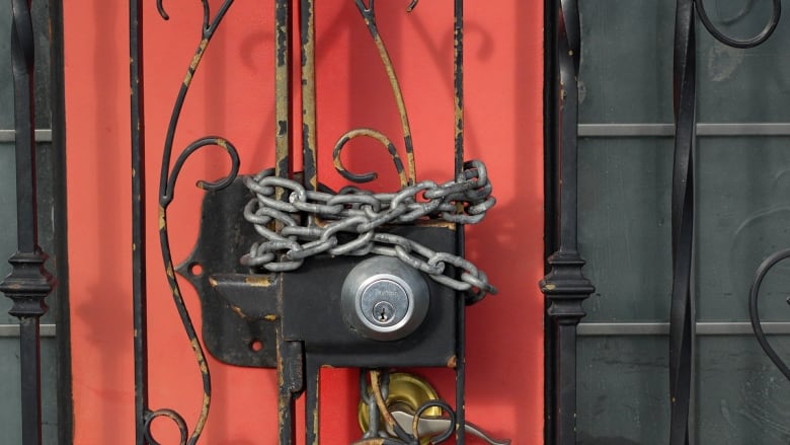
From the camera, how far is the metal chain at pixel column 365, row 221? 0.89 meters
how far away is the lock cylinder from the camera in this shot 0.89 meters
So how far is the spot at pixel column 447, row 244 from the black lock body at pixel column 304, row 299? 0.11 meters
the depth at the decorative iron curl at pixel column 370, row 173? 0.92 meters
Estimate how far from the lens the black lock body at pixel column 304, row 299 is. 0.92 meters
